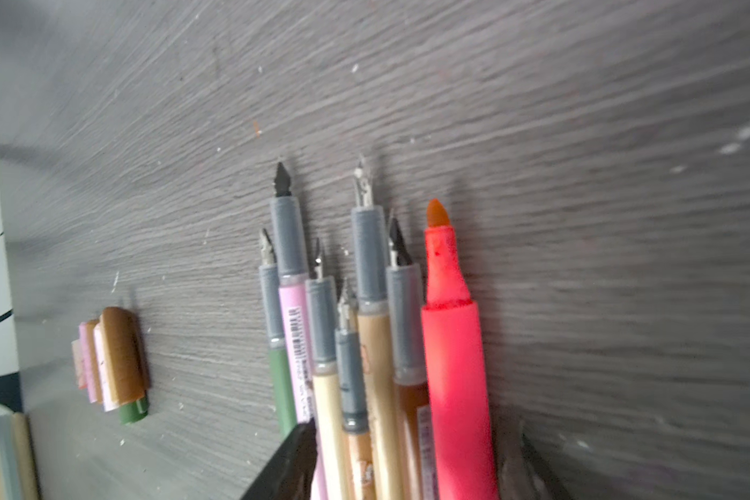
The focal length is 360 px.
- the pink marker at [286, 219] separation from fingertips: 3.1 in.
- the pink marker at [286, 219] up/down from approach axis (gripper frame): 1.3 in up.
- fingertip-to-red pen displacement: 0.5 in right, then 0.6 in up, then 0.1 in forward.
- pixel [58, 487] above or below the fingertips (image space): Below.
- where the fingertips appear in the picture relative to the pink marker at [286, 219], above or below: Below.
